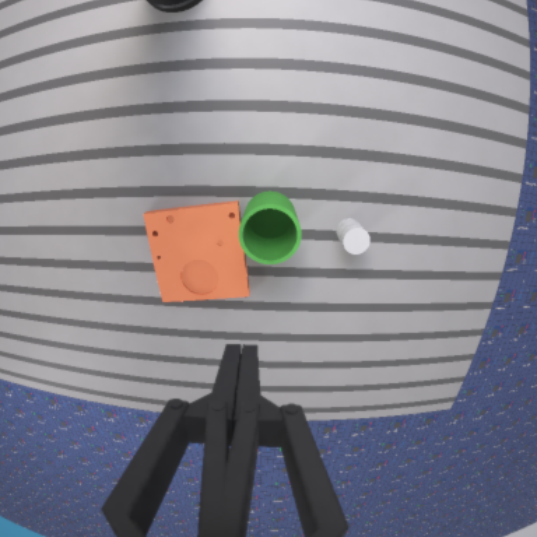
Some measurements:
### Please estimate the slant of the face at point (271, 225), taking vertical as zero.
90 degrees.

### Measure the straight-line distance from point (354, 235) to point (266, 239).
11.1 cm.

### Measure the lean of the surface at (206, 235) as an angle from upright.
90 degrees.

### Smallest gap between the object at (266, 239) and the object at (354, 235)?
5.5 cm.

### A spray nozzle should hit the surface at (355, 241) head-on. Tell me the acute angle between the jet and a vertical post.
0 degrees.

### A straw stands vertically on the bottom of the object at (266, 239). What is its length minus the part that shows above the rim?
7.6 cm.

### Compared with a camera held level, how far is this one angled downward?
67 degrees.

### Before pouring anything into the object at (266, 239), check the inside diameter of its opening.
5.7 cm.

